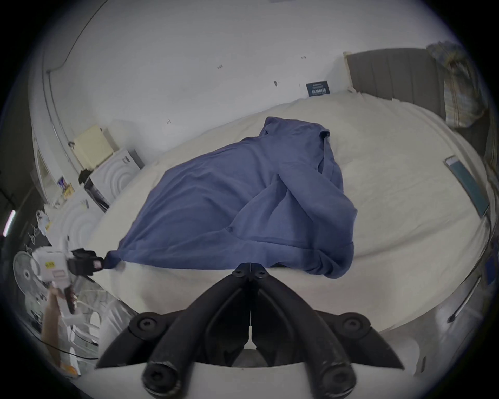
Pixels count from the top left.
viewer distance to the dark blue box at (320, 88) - 82.4 centimeters
